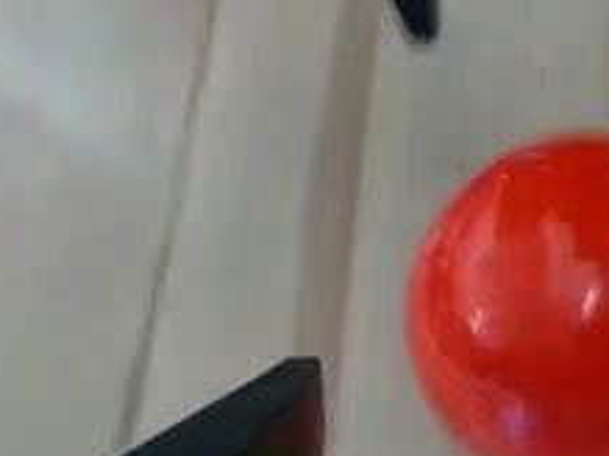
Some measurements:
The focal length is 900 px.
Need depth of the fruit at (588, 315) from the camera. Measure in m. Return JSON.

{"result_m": 0.115}

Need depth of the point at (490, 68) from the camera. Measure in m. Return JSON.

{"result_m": 0.188}

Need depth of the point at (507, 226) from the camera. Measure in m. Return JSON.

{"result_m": 0.125}

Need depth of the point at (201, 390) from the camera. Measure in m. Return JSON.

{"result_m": 0.187}

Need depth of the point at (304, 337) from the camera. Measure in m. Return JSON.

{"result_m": 0.181}

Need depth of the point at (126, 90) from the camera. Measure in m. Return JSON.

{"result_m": 0.233}

